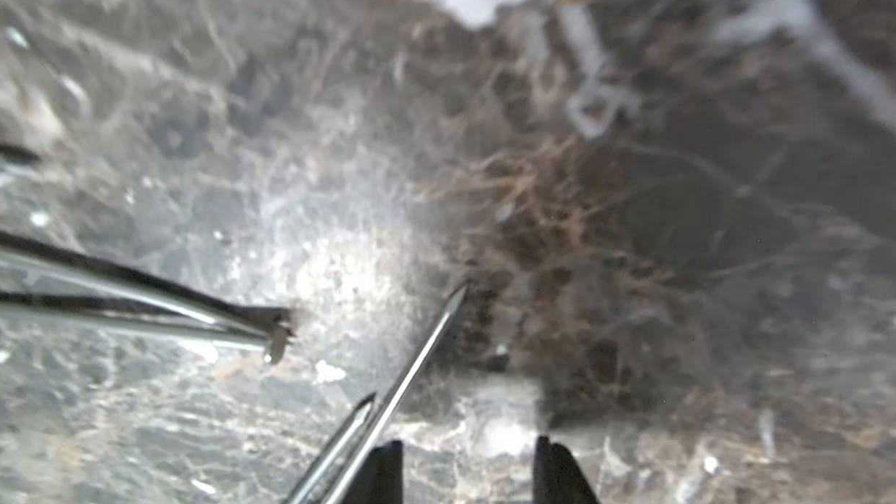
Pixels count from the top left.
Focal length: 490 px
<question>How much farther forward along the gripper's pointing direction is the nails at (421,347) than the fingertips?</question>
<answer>13 millimetres</answer>
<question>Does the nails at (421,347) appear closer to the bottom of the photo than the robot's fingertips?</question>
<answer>No</answer>
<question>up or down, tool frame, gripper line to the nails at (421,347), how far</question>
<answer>Up by 15 millimetres</answer>
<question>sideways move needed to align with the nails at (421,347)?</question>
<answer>Left by 9 millimetres</answer>
